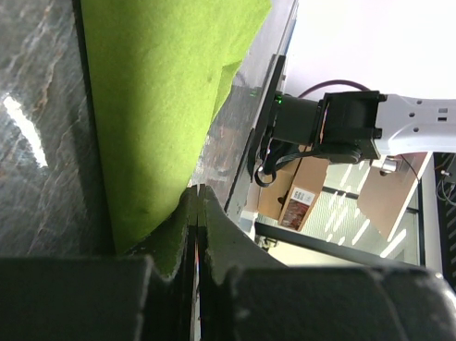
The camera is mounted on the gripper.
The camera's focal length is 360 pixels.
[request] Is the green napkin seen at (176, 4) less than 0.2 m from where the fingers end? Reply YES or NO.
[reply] YES
